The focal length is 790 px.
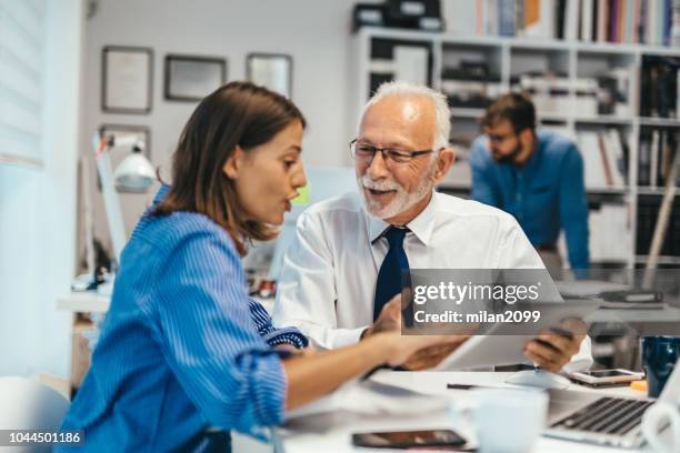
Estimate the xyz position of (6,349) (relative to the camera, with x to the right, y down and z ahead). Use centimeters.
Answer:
(-134, 49, 319)

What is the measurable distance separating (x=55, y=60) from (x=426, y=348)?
2626 millimetres

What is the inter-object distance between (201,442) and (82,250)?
2803 mm

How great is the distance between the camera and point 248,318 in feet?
3.40

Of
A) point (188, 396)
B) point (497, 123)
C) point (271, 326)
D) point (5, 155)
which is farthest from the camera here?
point (497, 123)

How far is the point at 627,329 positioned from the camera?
1.98 meters

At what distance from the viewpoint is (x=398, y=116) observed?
182cm

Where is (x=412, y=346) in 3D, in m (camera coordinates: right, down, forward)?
(0.10, 0.16, 1.06)

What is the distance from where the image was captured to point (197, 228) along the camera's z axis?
1.07 meters

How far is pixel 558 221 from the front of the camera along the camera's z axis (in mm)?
3777

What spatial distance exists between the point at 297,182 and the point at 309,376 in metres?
0.35

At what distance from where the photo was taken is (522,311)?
53.2 inches

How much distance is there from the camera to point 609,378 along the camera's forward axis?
145 cm

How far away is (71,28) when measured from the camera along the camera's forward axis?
330 centimetres

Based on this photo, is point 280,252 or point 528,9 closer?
point 280,252

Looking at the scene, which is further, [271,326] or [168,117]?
[168,117]

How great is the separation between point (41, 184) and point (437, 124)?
2.03 metres

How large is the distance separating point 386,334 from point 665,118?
13.8ft

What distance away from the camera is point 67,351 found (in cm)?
322

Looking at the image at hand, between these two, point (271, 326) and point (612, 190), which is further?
point (612, 190)

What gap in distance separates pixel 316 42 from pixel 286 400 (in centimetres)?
400

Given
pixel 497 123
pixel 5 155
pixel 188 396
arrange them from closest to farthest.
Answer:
pixel 188 396, pixel 5 155, pixel 497 123

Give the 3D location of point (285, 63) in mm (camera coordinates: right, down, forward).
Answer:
(-327, -968, 4723)
